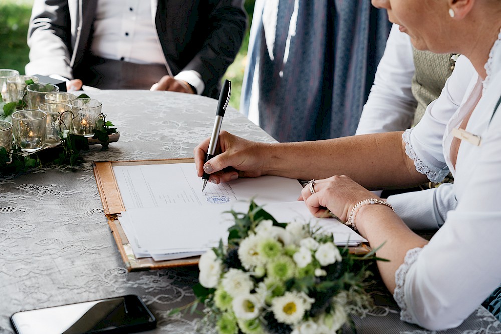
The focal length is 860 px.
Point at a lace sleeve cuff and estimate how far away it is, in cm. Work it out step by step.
Location: (401, 283)
Endpoints: (400, 319), (409, 250)
Apparent span = √((409 − 400)² + (319 − 250)²) = 70 px
Real span ≈ 6.9 cm
Depth = focal length × real span / apparent span = 860 × 6.9 / 70 = 84.8 cm
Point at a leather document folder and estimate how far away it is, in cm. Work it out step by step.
Location: (118, 207)
Endpoints: (107, 161), (151, 269)
Apparent span = √((151 − 107)² + (269 − 161)²) = 117 px
Real span ≈ 13.2 cm
Depth = focal length × real span / apparent span = 860 × 13.2 / 117 = 97.0 cm
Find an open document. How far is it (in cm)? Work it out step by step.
Location: (201, 213)
Endpoints: (124, 205), (363, 239)
Apparent span = √((363 − 124)² + (239 − 205)²) = 241 px
Real span ≈ 27.7 cm
Depth = focal length × real span / apparent span = 860 × 27.7 / 241 = 98.8 cm
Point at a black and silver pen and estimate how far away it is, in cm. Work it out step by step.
Location: (218, 126)
Endpoints: (202, 190), (229, 80)
Apparent span = √((229 − 202)² + (190 − 80)²) = 113 px
Real span ≈ 14.5 cm
Depth = focal length × real span / apparent span = 860 × 14.5 / 113 = 110.4 cm
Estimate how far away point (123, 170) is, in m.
1.090
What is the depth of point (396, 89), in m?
1.582
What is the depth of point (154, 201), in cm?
100.3
